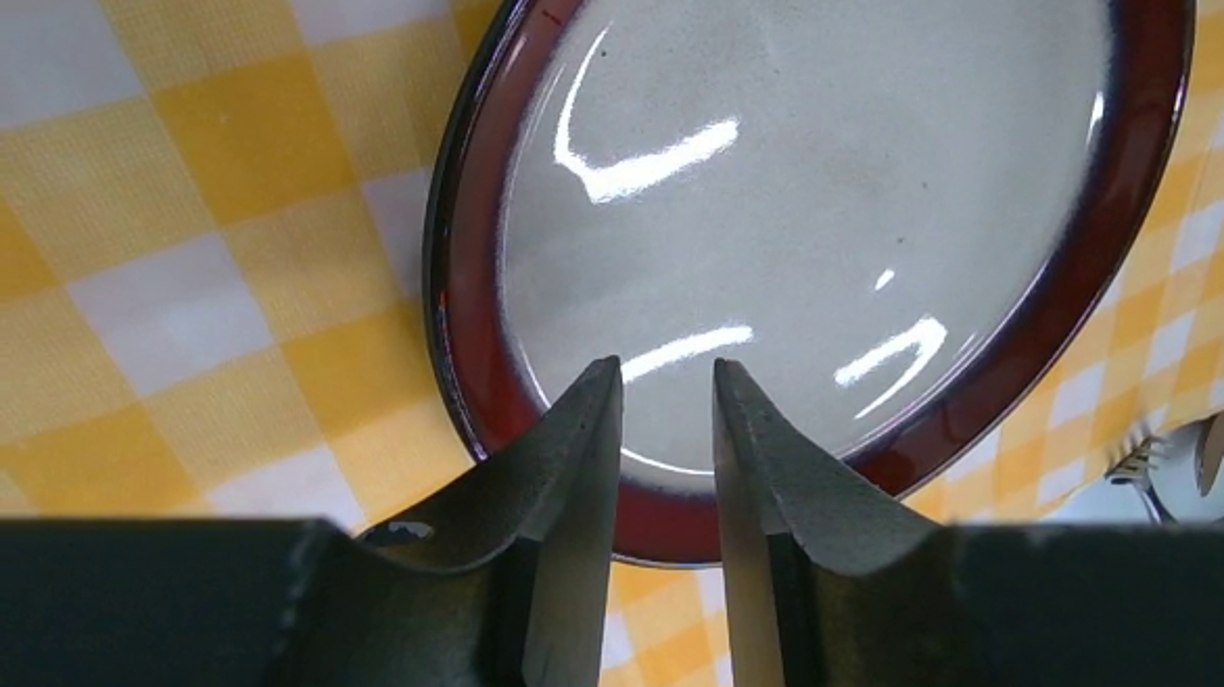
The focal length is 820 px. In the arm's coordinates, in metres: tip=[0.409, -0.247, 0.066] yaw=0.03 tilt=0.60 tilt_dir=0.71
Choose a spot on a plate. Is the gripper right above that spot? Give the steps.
Plate: pixel (819, 105)
Spot straight below the gripper: (589, 287)
Offset right in the image ≈ 0.055 m
Offset up in the image ≈ 0.032 m
Image right, in the arm's axes = (cos(yaw), sin(yaw)) = (cos(0.03), sin(0.03)) = (1.000, 0.030)
Image up, in the arm's axes = (-sin(yaw), cos(yaw)) = (-0.030, 1.000)
Move = offset right × image right + offset up × image up = 0.055 × (1.000, 0.030) + 0.032 × (-0.030, 1.000) = (0.054, 0.034) m
Goal = tip + move = (0.409, -0.247) + (0.054, 0.034) = (0.463, -0.213) m
Length of the move = √(0.054² + 0.034²) = 0.064 m
Lined up (within 0.02 m)? 0.064 ≥ 0.02, so no
